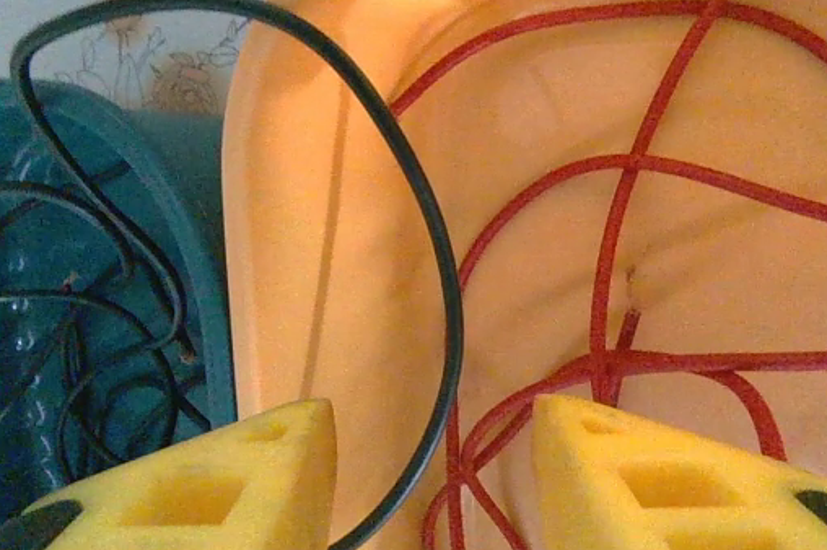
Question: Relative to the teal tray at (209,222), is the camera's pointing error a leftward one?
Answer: no

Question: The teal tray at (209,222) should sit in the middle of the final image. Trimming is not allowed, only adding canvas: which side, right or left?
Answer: left

